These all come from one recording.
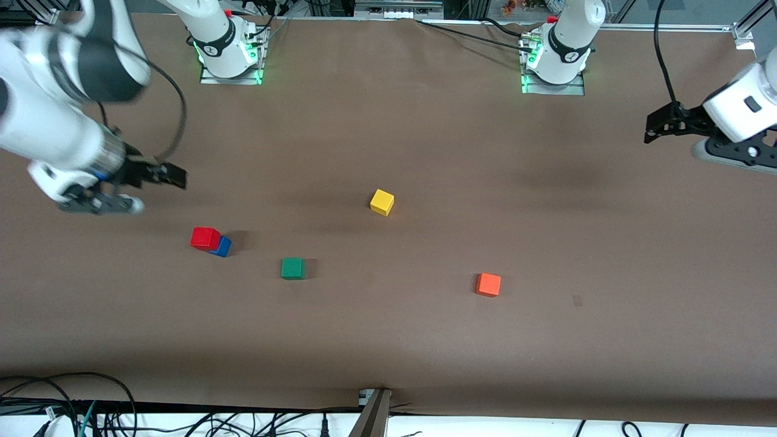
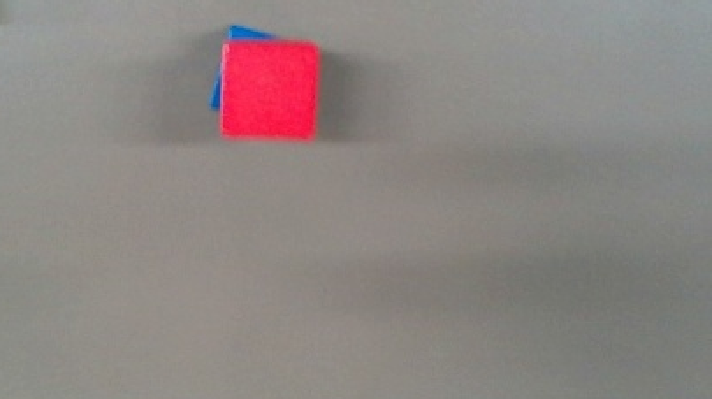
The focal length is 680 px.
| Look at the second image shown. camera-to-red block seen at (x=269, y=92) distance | 353 millimetres |
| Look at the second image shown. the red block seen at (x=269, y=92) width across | 48 millimetres |
